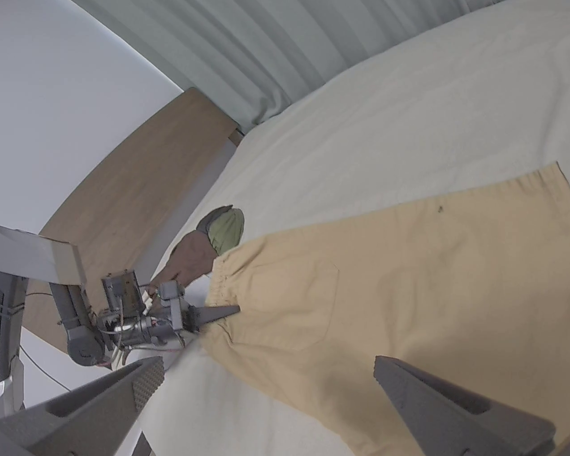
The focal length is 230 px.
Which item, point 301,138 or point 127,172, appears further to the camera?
point 127,172

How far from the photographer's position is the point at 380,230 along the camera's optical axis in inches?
10.31

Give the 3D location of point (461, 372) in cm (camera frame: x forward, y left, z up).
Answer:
(12.6, -13.0, -10.0)

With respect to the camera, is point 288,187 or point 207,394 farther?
point 288,187

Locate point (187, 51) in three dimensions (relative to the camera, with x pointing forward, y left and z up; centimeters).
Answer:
(106.0, 52.2, 99.9)

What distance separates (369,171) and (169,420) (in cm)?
54.6

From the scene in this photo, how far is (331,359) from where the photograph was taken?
0.654 ft

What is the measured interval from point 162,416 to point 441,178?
579 millimetres

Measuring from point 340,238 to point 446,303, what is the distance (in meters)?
0.15

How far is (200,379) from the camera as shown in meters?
0.32

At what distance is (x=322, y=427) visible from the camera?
17.7 cm

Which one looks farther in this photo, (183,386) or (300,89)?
(300,89)

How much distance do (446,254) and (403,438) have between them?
0.16 meters

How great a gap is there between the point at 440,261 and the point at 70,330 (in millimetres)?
493

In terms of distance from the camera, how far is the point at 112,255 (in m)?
0.80

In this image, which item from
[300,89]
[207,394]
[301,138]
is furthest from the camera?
[300,89]

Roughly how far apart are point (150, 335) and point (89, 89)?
133.3 cm

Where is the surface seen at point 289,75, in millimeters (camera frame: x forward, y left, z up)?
(1124, -33, 808)

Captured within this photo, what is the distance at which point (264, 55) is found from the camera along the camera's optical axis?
1050 millimetres

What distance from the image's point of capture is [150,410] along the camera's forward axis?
1.097ft

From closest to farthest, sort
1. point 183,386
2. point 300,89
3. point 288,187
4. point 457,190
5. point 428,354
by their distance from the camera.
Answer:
point 428,354
point 457,190
point 183,386
point 288,187
point 300,89

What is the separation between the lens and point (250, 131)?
141.5 centimetres

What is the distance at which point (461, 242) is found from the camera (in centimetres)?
19.1
